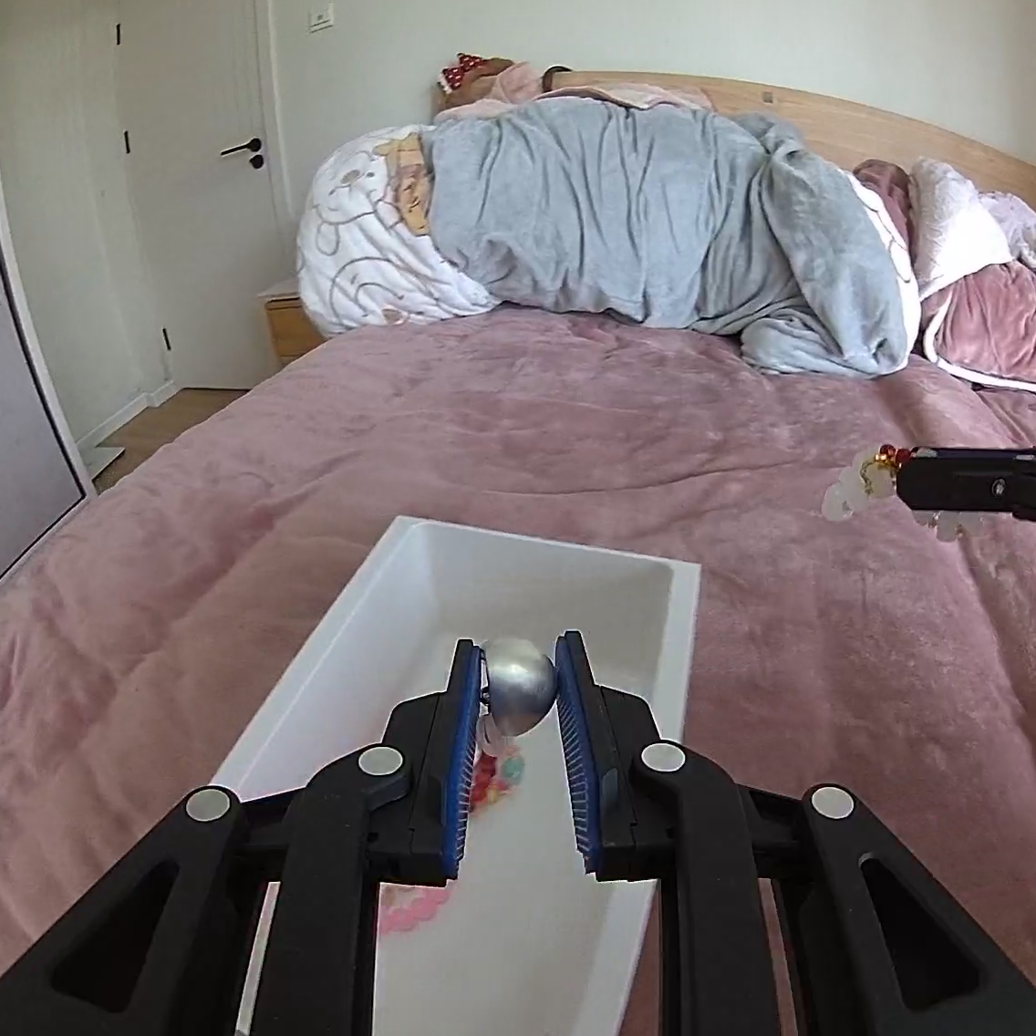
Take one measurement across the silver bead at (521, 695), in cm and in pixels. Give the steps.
Real size ~ 2.1 cm
Endpoints: (518, 638), (523, 732)
Size in pixels = sqrt((523 - 518)**2 + (732 - 638)**2) = 94 px
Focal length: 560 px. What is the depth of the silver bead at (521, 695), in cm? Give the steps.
Distance from the camera = focal length * real size / size in pixels = 560 * 2.1 / 94 = 12.5 cm
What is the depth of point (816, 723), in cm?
30.3
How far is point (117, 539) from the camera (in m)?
0.425
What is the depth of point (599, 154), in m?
0.804
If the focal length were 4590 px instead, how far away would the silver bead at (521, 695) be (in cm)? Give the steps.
Distance from the camera = focal length * real size / size in pixels = 4590 * 2.1 / 94 = 102.5 cm
